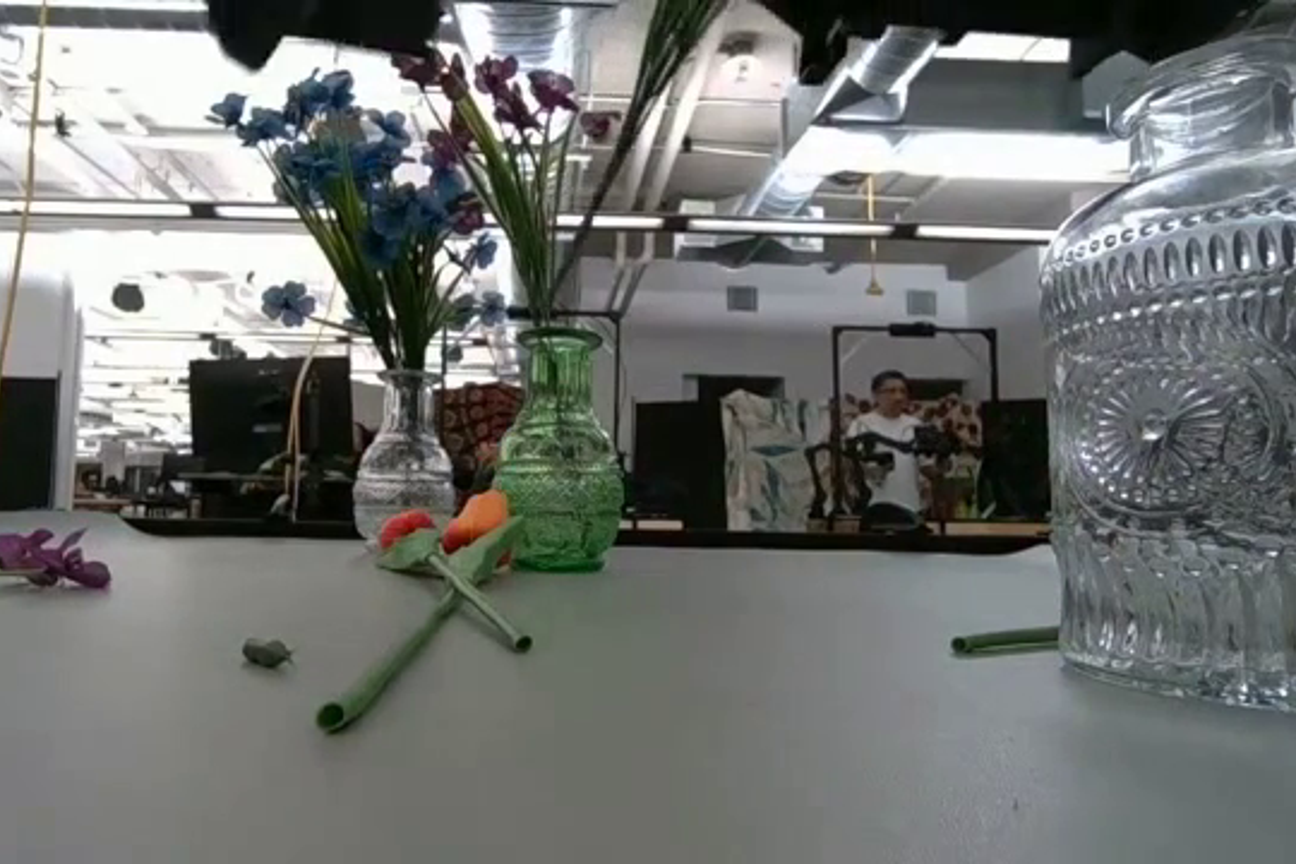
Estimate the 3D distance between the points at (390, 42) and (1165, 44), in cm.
39.6
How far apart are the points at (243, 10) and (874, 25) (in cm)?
32.3
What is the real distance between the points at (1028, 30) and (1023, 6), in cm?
2.1
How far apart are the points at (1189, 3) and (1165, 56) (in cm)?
3.9
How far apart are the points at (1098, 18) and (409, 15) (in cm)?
34.2
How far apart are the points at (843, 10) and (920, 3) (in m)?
0.047
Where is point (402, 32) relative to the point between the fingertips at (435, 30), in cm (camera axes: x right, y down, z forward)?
-1.6, -0.4, 0.9
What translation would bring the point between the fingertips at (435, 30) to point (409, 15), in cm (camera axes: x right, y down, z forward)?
-0.8, 0.3, -1.7
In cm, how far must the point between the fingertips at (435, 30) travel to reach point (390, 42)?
2.2
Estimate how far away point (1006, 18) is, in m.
0.398
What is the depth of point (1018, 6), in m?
0.391
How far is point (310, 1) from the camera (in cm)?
33.1
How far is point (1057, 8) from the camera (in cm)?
38.9
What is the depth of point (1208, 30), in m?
0.392
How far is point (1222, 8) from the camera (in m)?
0.376
